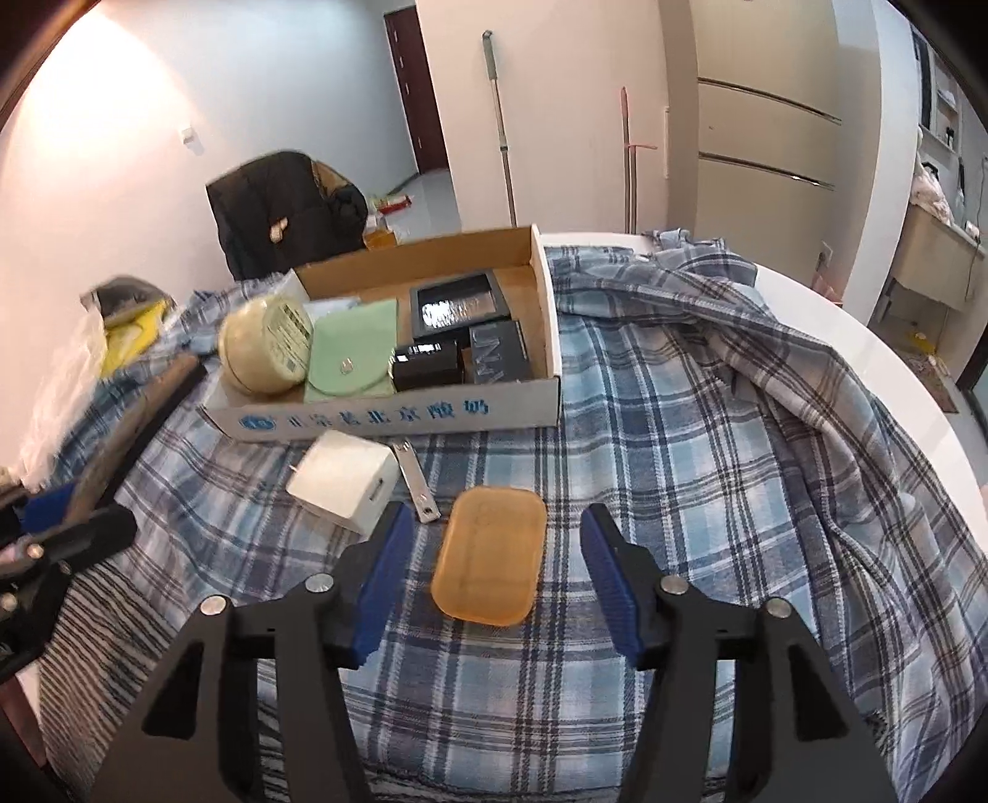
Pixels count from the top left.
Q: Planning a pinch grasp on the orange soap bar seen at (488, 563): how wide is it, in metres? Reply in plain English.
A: For the orange soap bar seen at (488, 563), the width is 0.039 metres.
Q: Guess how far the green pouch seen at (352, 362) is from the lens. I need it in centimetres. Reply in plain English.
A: The depth of the green pouch seen at (352, 362) is 24.8 centimetres.
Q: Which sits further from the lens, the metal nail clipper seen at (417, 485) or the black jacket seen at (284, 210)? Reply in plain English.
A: Of the two, the black jacket seen at (284, 210) and the metal nail clipper seen at (417, 485), the farther is the black jacket.
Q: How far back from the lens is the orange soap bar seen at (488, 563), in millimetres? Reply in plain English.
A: The orange soap bar seen at (488, 563) is at a depth of 133 millimetres.
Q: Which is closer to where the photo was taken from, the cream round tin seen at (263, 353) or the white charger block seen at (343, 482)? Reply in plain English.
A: In the comparison between the cream round tin seen at (263, 353) and the white charger block seen at (343, 482), the closer to the camera is the white charger block.
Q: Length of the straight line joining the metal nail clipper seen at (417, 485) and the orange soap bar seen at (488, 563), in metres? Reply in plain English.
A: A straight line from the metal nail clipper seen at (417, 485) to the orange soap bar seen at (488, 563) would be 0.072 metres long.
